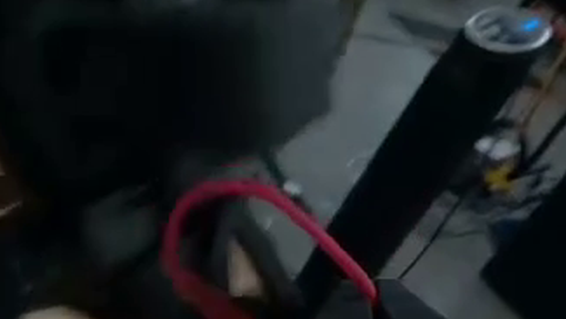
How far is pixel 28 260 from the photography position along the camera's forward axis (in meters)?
0.154

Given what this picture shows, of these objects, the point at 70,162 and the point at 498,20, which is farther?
the point at 498,20

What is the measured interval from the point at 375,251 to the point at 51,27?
97.8 cm

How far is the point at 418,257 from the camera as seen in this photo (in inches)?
80.90

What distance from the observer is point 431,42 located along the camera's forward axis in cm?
444.7

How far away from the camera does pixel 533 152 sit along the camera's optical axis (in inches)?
102.67

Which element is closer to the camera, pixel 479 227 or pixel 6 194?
pixel 6 194

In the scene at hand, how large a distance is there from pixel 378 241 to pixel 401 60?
2961 mm

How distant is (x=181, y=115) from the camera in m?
0.148

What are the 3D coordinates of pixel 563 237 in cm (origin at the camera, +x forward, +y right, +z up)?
(185.9, 95.9, -26.7)

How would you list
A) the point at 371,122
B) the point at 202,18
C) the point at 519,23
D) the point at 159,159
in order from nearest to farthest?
the point at 202,18 → the point at 159,159 → the point at 519,23 → the point at 371,122

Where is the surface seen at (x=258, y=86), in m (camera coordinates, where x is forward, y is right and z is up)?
(0.140, -0.006, 0.018)

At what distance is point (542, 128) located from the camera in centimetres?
281.3

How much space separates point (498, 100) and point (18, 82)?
85.5cm

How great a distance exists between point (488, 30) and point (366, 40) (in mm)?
3031

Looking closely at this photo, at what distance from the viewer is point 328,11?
0.155m

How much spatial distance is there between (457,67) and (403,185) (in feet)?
0.742

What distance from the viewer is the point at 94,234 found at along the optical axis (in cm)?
15.2

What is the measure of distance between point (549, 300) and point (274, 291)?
68.37 inches

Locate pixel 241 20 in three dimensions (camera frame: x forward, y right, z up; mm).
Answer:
(133, -9, 32)

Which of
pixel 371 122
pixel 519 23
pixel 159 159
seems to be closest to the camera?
pixel 159 159

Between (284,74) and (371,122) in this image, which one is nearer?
(284,74)

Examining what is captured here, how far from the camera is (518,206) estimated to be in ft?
7.872
